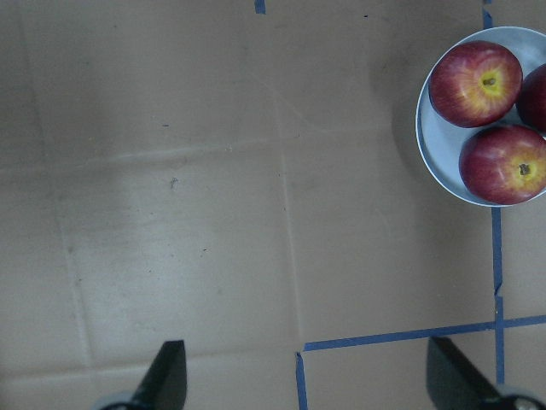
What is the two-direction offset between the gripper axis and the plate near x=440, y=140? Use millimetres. Move the gripper 162 millimetres right and 100 millimetres up.
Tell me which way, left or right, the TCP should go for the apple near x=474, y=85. Right.
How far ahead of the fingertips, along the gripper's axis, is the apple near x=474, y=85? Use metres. 0.209 metres or so.
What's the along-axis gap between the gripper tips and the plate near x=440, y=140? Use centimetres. Around 27.3 centimetres forward.
